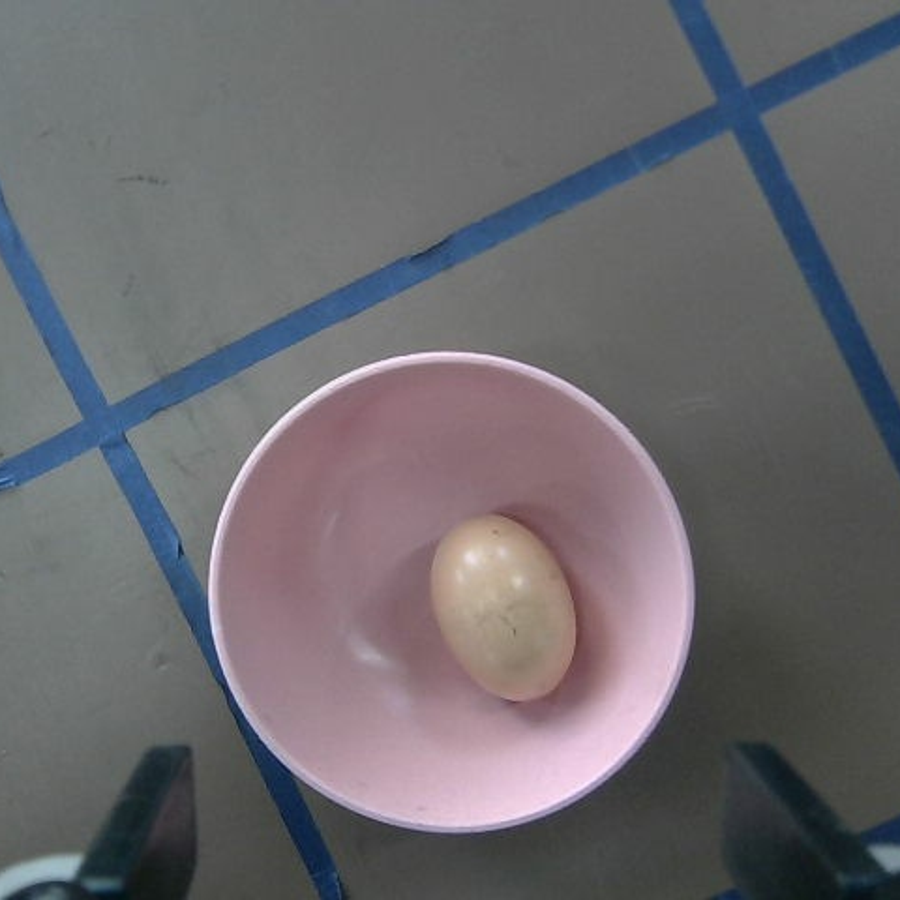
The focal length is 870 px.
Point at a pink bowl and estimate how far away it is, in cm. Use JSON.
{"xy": [420, 441], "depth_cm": 28.6}
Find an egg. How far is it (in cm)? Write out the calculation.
Pixel: (503, 604)
Edges: (461, 522), (547, 693)
Apparent size = √((547 - 461)² + (693 - 522)²) = 191 px
Actual size ≈ 5.7 cm
Distance = focal length × actual size / apparent size = 870 × 5.7 / 191 = 26.0 cm
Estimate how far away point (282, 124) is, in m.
0.29
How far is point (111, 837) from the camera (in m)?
0.12
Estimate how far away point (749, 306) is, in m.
0.29
